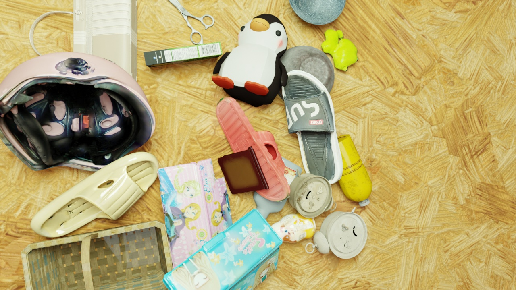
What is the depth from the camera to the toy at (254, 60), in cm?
78.3
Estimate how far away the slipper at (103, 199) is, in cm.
70.7
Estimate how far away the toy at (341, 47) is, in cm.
85.7
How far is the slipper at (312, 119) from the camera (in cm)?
78.7
